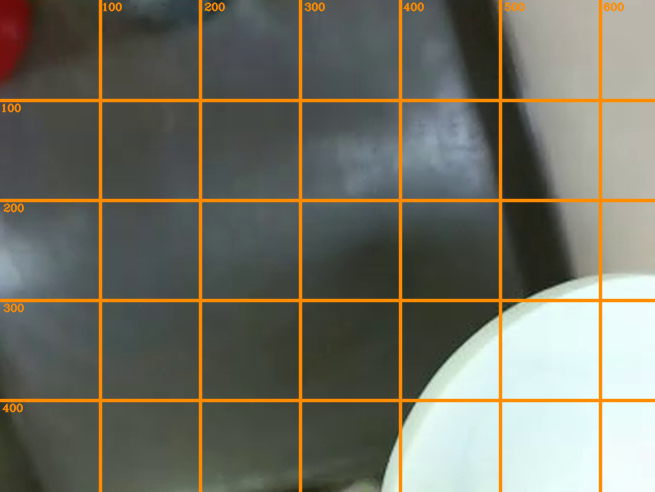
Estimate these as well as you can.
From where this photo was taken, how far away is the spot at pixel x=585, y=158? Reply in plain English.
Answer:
The spot at pixel x=585, y=158 sits about 0.300 m away.
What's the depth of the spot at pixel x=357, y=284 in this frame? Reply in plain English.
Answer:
0.297 m or so.
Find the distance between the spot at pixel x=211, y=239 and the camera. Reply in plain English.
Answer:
Roughly 0.290 m.
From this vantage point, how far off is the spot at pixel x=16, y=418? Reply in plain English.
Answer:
It's roughly 0.305 m from the lens.
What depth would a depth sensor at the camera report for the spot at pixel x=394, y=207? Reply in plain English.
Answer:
I'd say 0.292 m.
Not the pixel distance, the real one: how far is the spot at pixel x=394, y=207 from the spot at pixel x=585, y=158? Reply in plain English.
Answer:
It comes to 0.090 m.
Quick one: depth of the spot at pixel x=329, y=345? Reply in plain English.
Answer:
I'd say 0.301 m.
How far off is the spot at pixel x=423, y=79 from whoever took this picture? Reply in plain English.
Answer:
It's about 0.287 m away.
